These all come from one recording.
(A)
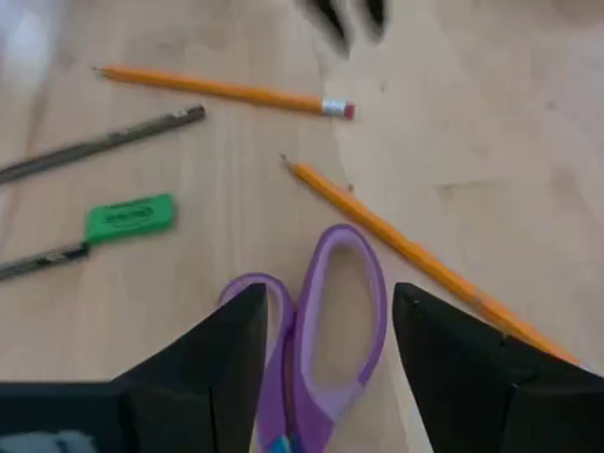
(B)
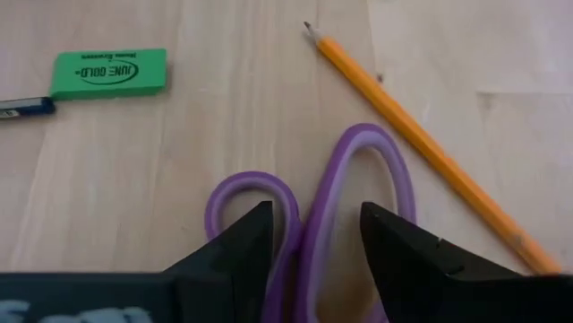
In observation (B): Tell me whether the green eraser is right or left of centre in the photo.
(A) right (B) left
(B)
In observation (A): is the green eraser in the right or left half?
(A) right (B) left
(B)
